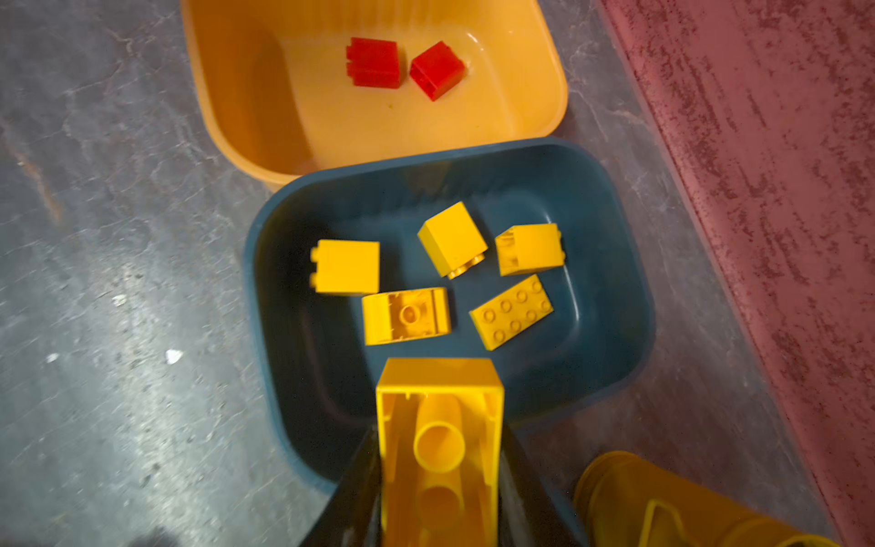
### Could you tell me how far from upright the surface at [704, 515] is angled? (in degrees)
1°

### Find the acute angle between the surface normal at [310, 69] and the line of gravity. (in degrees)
2°

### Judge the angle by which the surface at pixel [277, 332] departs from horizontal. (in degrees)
84°

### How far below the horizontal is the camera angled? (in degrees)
72°

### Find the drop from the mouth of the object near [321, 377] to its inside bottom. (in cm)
7 cm

